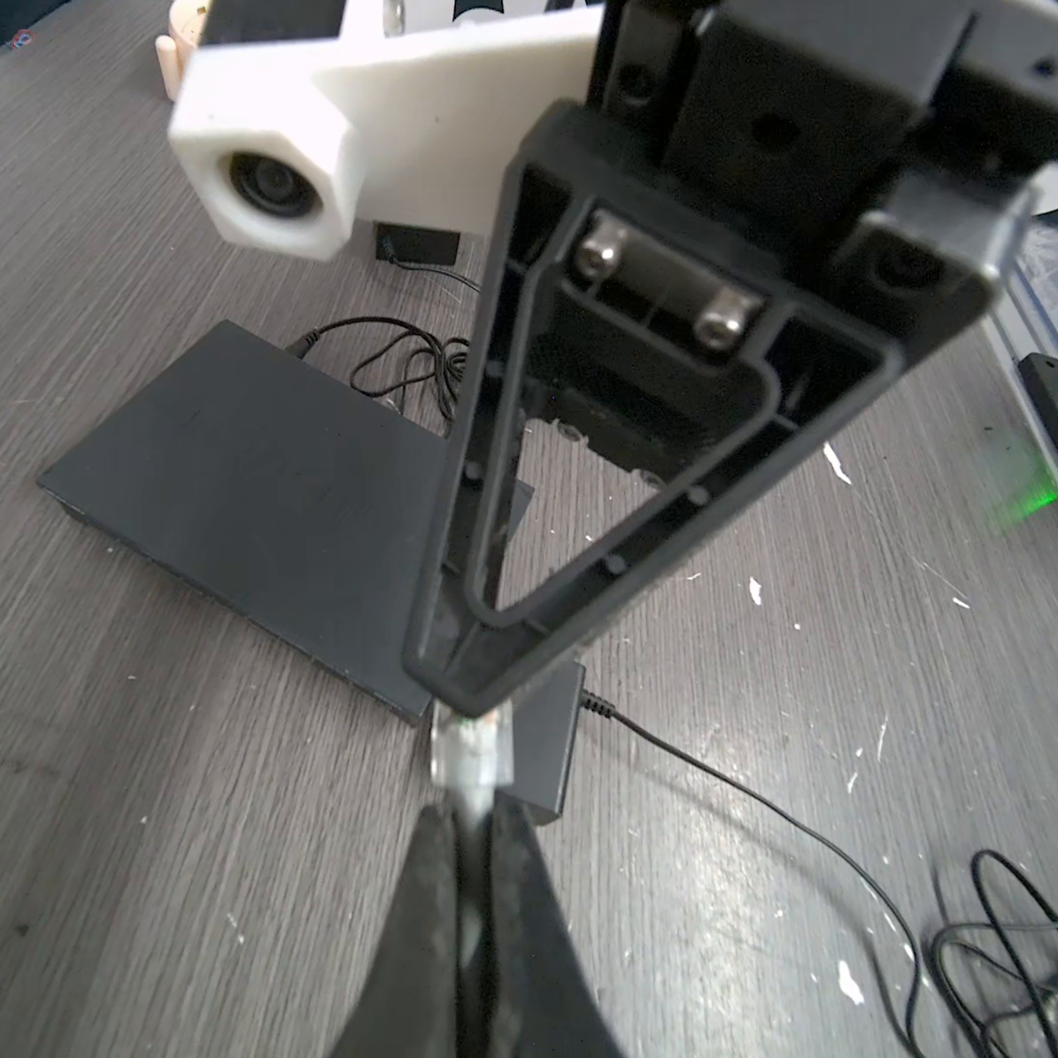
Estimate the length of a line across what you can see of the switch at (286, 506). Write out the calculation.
Real size ≈ 10.2 cm
Endpoints: (227, 604), (357, 393)
Size in pixels = √((357 - 227)² + (604 - 393)²) = 248 px
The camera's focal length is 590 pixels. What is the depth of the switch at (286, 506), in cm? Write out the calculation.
Depth = focal length · real size / size in pixels = 590 · 10.2 / 248 = 24.3 cm
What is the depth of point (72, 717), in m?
0.199
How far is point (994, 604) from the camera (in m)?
0.304
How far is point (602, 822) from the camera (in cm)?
21.3
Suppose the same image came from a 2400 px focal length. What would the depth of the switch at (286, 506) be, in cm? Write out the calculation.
Depth = focal length · real size / size in pixels = 2400 · 10.2 / 248 = 98.7 cm
